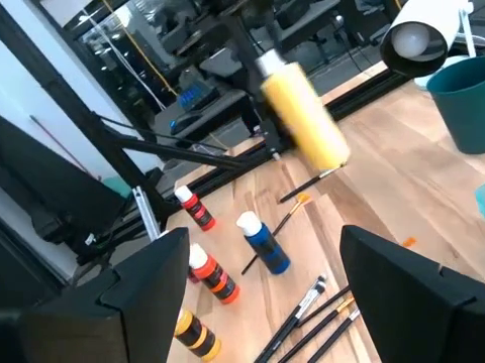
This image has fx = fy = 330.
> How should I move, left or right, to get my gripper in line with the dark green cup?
Right.
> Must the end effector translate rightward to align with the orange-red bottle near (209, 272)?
No.
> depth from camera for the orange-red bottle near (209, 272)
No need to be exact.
445 mm.
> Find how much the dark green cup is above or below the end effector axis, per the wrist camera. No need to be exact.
13 mm up.
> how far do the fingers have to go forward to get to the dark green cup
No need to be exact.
304 mm.
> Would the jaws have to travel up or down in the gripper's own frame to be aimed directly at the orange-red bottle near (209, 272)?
Down.
